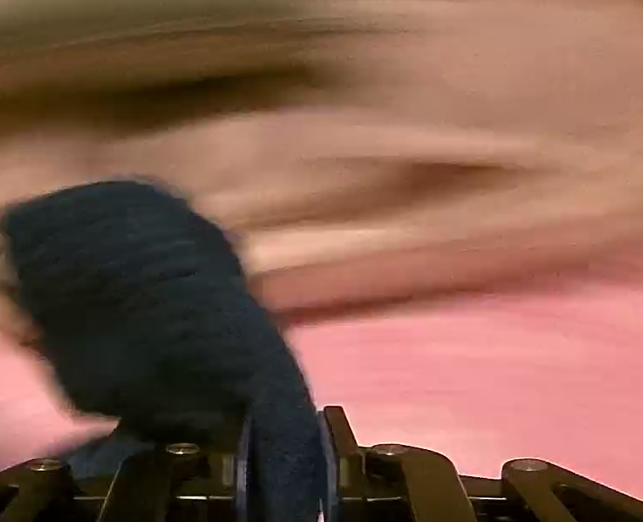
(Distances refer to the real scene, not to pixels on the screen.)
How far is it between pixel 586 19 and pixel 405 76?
0.834ft

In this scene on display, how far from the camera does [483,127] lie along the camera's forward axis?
0.494 meters

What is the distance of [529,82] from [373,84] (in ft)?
0.478

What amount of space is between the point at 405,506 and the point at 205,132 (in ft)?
1.483

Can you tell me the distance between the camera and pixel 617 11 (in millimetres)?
612

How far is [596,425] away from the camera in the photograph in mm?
403

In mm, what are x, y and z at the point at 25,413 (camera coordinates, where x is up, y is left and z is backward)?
(-114, 218, -421)

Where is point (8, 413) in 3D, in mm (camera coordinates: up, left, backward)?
(-115, 233, -420)

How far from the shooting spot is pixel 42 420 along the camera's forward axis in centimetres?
41.5

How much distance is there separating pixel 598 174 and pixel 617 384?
19.2 cm

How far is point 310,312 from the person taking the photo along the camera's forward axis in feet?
1.704

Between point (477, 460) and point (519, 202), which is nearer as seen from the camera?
point (477, 460)

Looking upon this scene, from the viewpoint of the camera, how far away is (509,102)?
0.511m

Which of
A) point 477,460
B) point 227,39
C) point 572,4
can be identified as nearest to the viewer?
point 477,460

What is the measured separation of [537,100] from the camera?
1.701ft

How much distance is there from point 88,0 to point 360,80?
23.1 cm

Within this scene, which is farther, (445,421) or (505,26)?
(505,26)

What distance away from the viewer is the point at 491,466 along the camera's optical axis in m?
0.383

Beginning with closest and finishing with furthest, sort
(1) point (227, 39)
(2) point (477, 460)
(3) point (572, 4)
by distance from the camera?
(2) point (477, 460), (1) point (227, 39), (3) point (572, 4)

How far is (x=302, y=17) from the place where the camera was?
1.555ft

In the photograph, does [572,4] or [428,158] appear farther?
[572,4]

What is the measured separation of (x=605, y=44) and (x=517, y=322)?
302mm

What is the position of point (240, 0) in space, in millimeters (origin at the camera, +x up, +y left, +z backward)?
(205, 61, -463)
